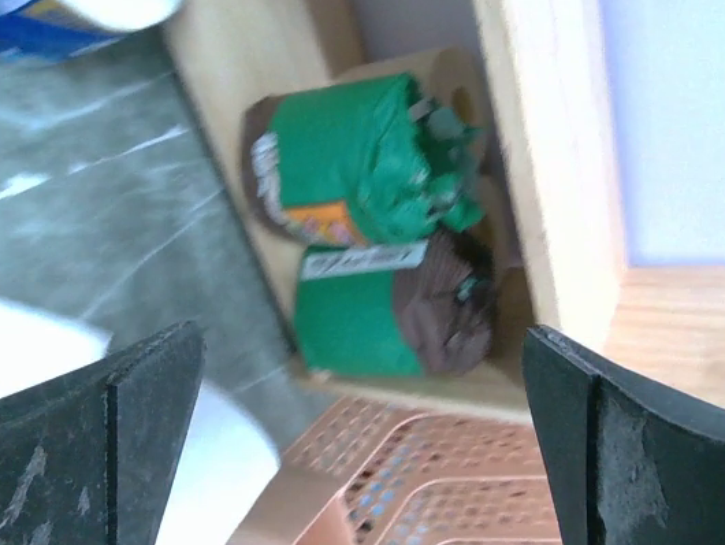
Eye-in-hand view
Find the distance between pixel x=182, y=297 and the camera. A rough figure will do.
about 427 mm

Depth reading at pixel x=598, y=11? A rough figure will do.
about 386 mm

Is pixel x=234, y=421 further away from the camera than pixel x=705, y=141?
no

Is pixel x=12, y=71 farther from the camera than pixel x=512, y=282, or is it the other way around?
pixel x=512, y=282

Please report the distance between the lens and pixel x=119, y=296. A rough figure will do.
about 385 mm

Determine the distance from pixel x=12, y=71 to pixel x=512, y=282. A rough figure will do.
about 415 mm

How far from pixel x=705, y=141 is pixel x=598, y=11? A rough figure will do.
about 130 mm

